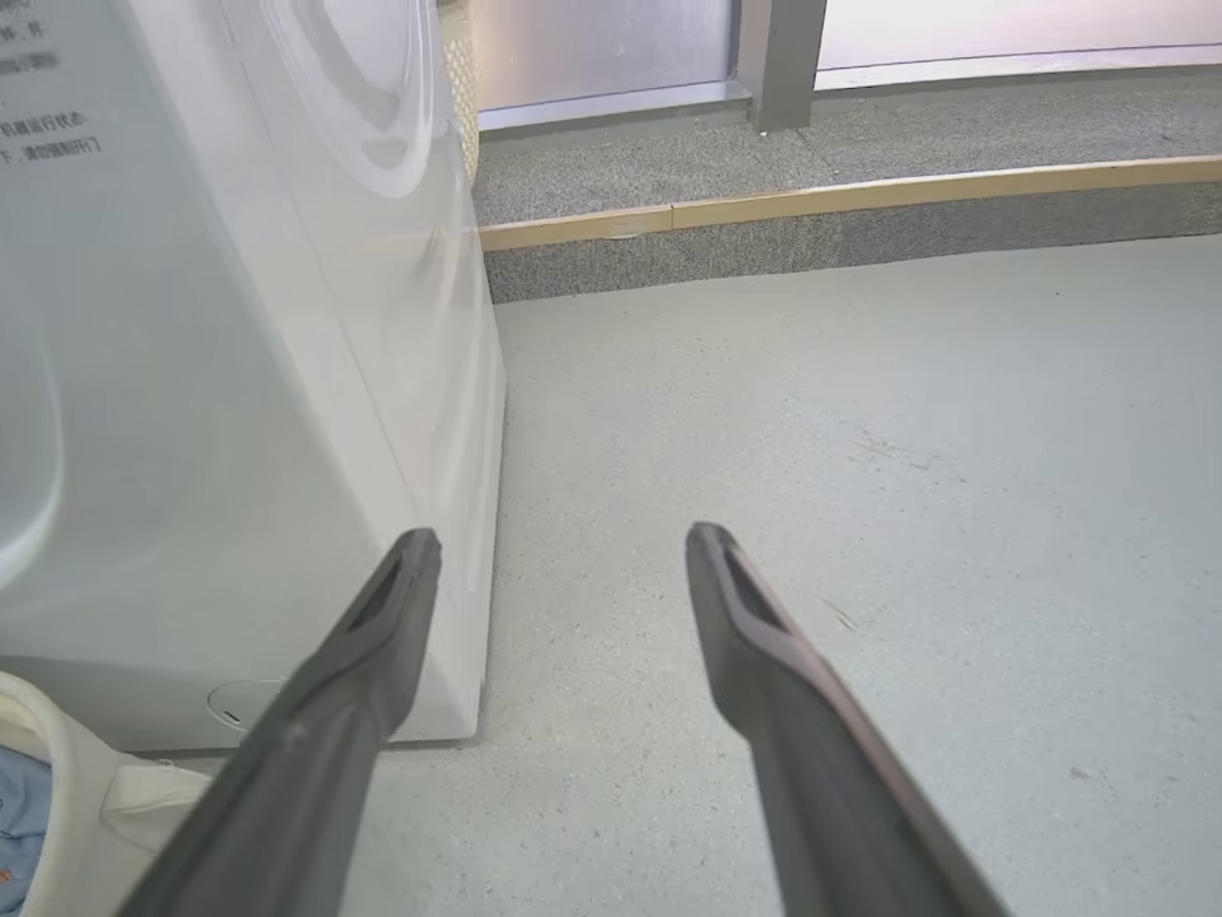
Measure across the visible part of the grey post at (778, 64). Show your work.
True size ~ 12.1 cm
Edge pixels: (738, 61), (816, 67)
Apparent size = sqrt((816 - 738)**2 + (67 - 61)**2) = 78 px
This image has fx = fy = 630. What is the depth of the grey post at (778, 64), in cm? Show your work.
Distance from the camera = focal length * true size / apparent size = 630 * 12.1 / 78 = 97.7 cm
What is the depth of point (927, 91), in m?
1.024
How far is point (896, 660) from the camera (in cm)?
50.8
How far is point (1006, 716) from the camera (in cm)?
46.5
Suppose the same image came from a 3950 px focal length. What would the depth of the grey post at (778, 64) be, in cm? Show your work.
Distance from the camera = focal length * true size / apparent size = 3950 * 12.1 / 78 = 612.8 cm
